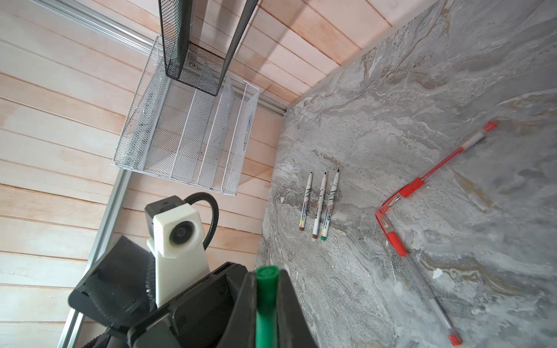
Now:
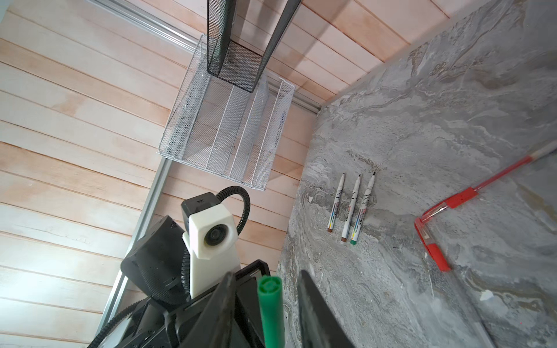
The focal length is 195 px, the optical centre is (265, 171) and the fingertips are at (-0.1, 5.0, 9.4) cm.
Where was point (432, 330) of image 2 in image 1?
[396, 312]
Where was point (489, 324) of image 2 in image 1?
[441, 299]
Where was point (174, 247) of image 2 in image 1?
[133, 266]
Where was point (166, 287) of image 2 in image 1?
[127, 312]
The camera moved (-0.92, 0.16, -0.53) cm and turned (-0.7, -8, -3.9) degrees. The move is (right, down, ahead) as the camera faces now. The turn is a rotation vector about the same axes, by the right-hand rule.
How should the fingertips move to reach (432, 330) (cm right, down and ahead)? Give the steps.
In image 1: (396, 312)
Lens distortion: small
Without the rotation = (396, 312) rotated by (0.7, 8, 3.9) degrees = (427, 334)
Parallax in x = 427 - 432 = -5 px, too small to triangulate
Estimated depth: about 22.6 cm
Right of the camera: about 19.6 cm
Down from the camera: about 17.4 cm
Offset = (right, down, depth) - fingertips = (19.6, 17.4, 22.6) - (-0.1, 5.0, 9.4) = (19.7, 12.4, 13.2) cm
If I closed now, would that point be between the fingertips? no
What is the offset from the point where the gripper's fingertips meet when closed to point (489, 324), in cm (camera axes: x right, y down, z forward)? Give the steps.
In image 1: (441, 299)
Lens distortion: small
Without the rotation = (441, 299) rotated by (0.7, 8, 3.9) degrees = (485, 329)
Parallax in y = 329 - 324 = 5 px, too small to triangulate
Estimated depth: about 18.8 cm
Right of the camera: about 21.8 cm
Down from the camera: about 13.9 cm
Offset = (right, down, depth) - fingertips = (21.8, 13.9, 18.8) - (-0.1, 5.0, 9.4) = (21.9, 8.9, 9.4) cm
If I closed now, would that point be between the fingertips? no
